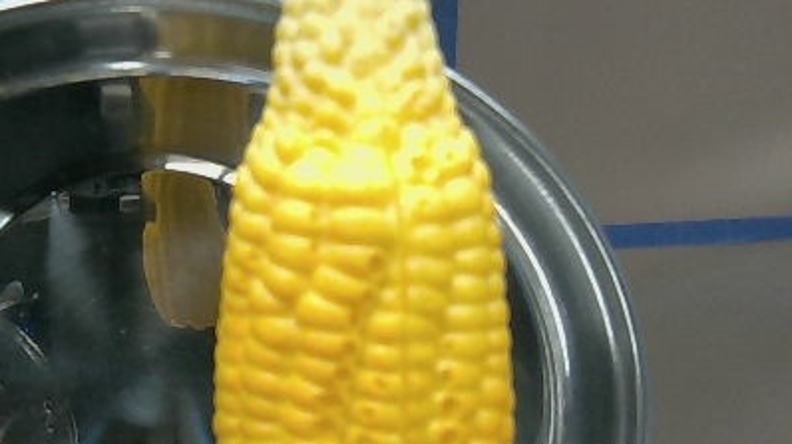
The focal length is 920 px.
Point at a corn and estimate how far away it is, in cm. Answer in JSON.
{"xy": [363, 371], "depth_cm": 12.2}
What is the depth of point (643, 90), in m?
0.348
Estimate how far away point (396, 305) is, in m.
0.120
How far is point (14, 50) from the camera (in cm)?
17.8
